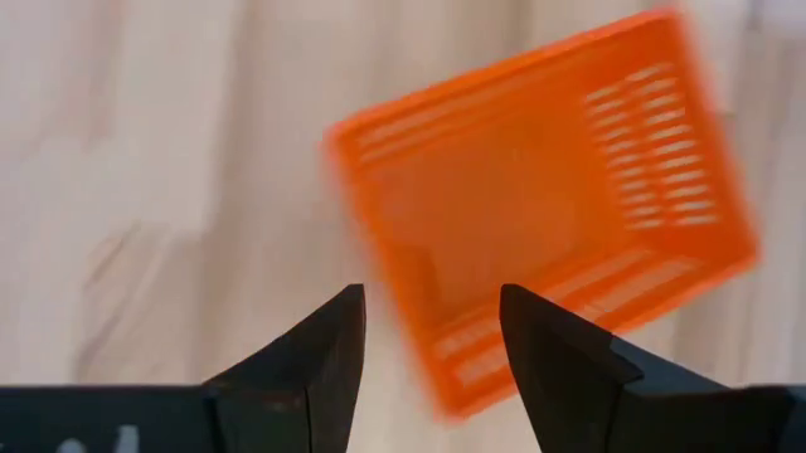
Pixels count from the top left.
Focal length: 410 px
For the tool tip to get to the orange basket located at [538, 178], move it 58 millimeters to the right, 7 millimeters up and 109 millimeters forward.
